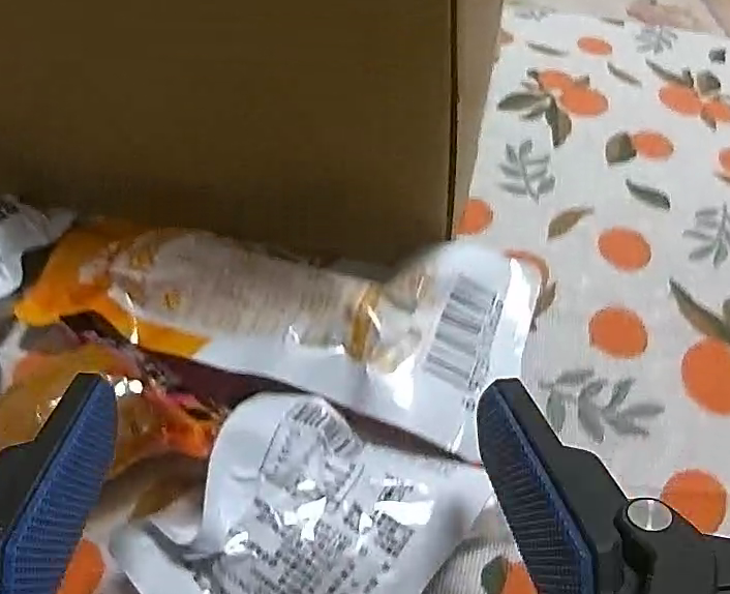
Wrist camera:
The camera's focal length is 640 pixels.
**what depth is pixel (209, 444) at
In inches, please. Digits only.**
6.2

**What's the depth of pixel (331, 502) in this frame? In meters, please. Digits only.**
0.141

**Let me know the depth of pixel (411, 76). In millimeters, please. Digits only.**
155

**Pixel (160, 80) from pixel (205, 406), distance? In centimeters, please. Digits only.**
9.7

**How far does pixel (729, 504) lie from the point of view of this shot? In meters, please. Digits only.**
0.150

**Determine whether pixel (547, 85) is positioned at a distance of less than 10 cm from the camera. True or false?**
False

